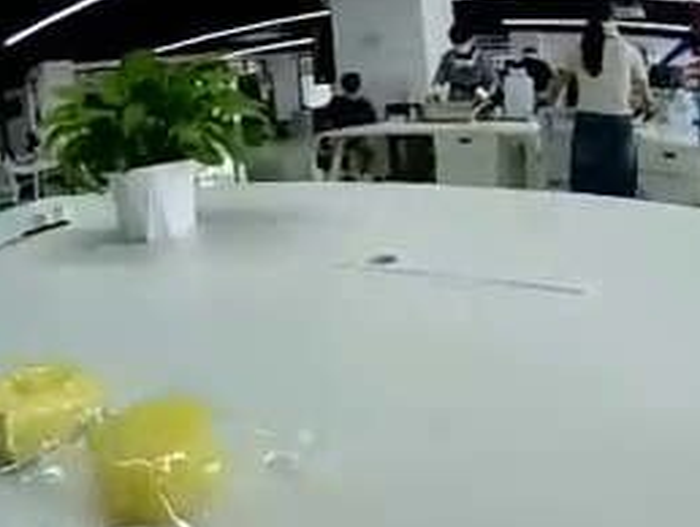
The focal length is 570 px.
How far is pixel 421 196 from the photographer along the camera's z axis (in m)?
1.201

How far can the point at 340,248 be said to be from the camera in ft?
2.668

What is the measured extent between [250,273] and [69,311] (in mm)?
233

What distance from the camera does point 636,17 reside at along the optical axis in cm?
546.5

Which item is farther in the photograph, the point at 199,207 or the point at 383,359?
the point at 199,207

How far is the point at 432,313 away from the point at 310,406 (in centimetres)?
19.8

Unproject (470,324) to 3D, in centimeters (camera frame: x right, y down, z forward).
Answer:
(10.9, 5.3, 50.9)

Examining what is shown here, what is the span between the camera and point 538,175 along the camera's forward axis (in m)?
3.350

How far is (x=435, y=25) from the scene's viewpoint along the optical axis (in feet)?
17.051

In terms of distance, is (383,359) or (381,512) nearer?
(381,512)

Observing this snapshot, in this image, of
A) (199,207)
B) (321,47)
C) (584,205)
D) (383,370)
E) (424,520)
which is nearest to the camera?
(424,520)

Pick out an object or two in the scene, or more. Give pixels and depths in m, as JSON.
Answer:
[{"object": "potted plant", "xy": [150, 148], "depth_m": 0.886}, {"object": "table", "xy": [571, 501], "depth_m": 0.266}]

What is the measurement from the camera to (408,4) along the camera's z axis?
503.5 cm

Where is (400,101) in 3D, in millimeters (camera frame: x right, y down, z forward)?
(487, -1543, 5294)

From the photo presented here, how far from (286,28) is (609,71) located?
13.303 ft

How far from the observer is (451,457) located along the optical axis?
1.032 ft

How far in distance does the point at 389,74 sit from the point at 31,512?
541.2cm

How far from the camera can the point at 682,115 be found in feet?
14.703
